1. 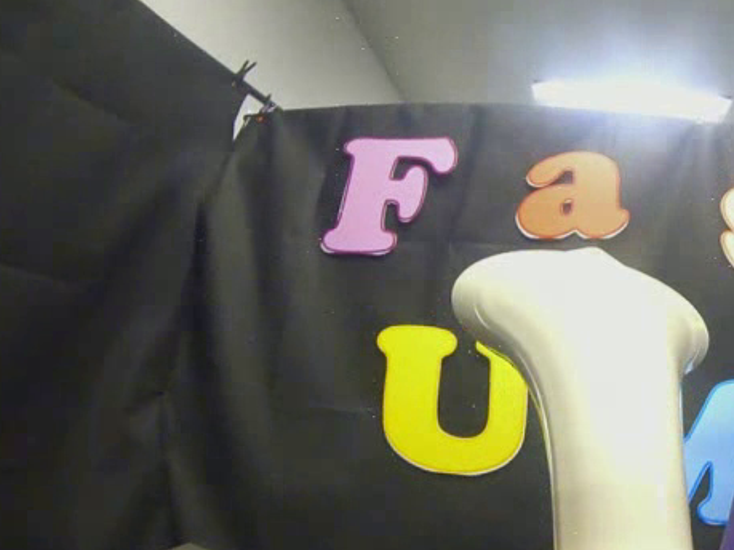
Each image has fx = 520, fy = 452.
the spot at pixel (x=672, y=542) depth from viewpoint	0.084 meters
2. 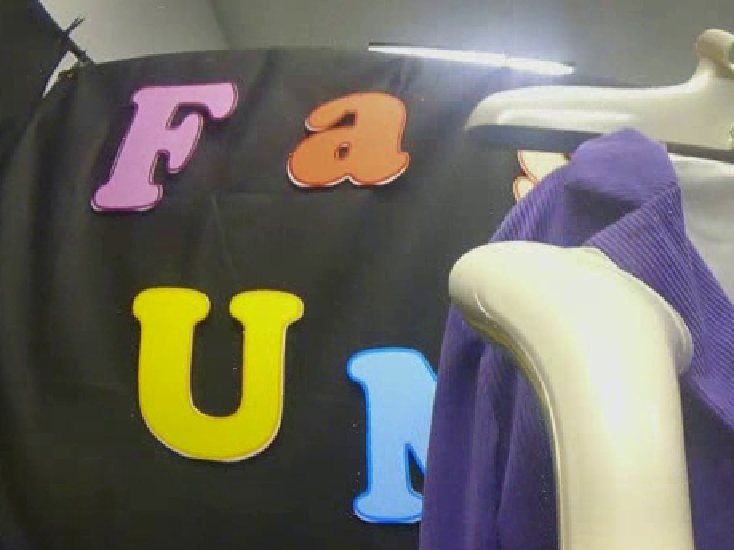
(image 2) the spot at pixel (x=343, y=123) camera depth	1.031 meters
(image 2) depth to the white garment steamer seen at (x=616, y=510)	0.092 meters
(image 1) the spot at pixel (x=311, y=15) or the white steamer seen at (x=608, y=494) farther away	The spot at pixel (x=311, y=15)
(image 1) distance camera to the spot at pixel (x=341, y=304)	1.084 meters
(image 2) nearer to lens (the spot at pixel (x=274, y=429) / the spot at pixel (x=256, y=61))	The spot at pixel (x=274, y=429)
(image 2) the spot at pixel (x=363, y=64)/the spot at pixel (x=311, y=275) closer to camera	The spot at pixel (x=311, y=275)
